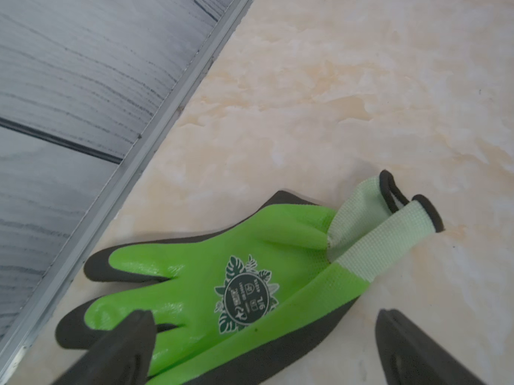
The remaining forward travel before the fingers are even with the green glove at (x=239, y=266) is 6 cm.
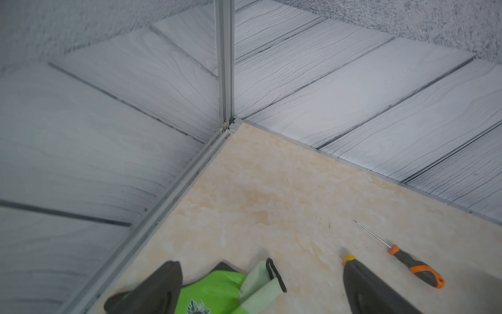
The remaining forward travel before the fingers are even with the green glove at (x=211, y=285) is 9 cm.
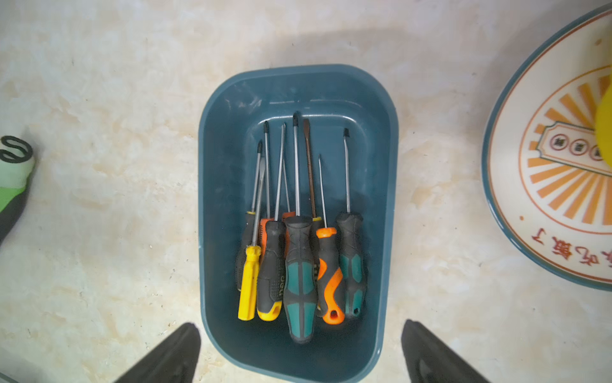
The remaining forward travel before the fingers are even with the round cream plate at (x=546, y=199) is 10 cm.
